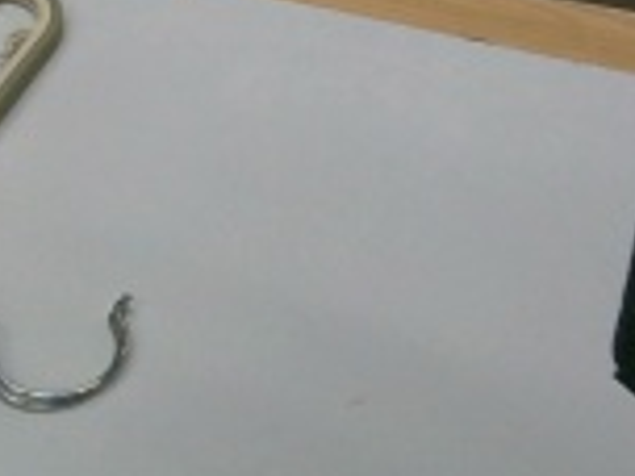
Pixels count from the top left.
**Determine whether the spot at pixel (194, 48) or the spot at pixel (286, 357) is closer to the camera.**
Between the spot at pixel (194, 48) and the spot at pixel (286, 357), the one that comes first in depth is the spot at pixel (286, 357).

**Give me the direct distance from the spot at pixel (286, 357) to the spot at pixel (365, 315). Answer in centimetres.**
Measured in 3D, the distance from the spot at pixel (286, 357) to the spot at pixel (365, 315) is 3.2 centimetres.

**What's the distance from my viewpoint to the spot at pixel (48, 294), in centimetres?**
The depth of the spot at pixel (48, 294) is 31.4 centimetres.

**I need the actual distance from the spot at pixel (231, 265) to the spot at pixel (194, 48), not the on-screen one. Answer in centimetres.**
The estimated distance from the spot at pixel (194, 48) to the spot at pixel (231, 265) is 15.3 centimetres.

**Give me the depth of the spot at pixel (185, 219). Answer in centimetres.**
Seen from the camera, the spot at pixel (185, 219) lies at a depth of 34.7 centimetres.

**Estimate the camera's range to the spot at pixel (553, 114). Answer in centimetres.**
The spot at pixel (553, 114) is at a depth of 40.2 centimetres.

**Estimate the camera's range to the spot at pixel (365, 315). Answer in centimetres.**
The estimated depth of the spot at pixel (365, 315) from the camera is 31.5 centimetres.

